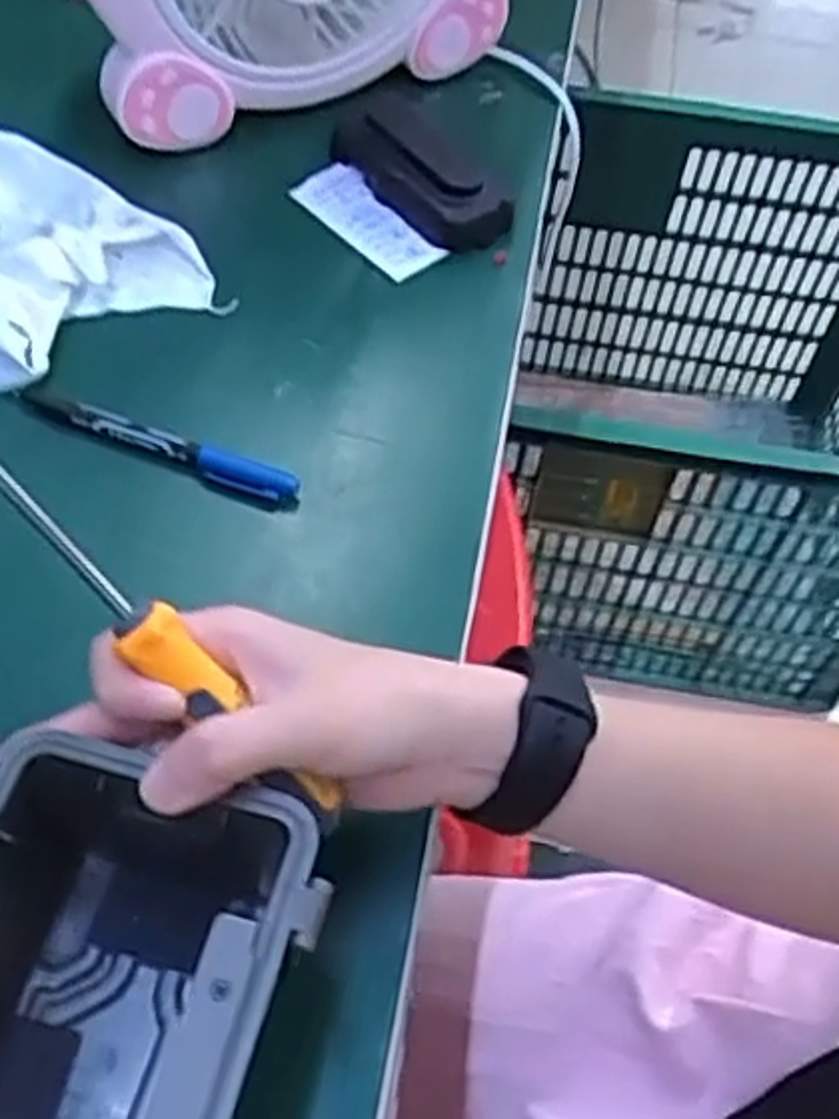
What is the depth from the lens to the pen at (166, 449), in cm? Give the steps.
Edges: (21, 397), (299, 493)
Physical span parallel to the image plane: about 13.1 cm
Span in the image = sqrt((299 - 21)^2 + (493 - 397)^2) = 294 px
Focal length: about 1170 px
Distance = focal length * physical span / span in the image = 1170 * 13.1 / 294 = 52.1 cm
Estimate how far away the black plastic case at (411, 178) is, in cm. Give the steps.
Edges: (350, 113), (497, 242)
Physical span parallel to the image plane: about 10.2 cm
Span in the image = sqrt((497 - 350)^2 + (242 - 113)^2) = 196 px
Distance = focal length * physical span / span in the image = 1170 * 10.2 / 196 = 60.9 cm
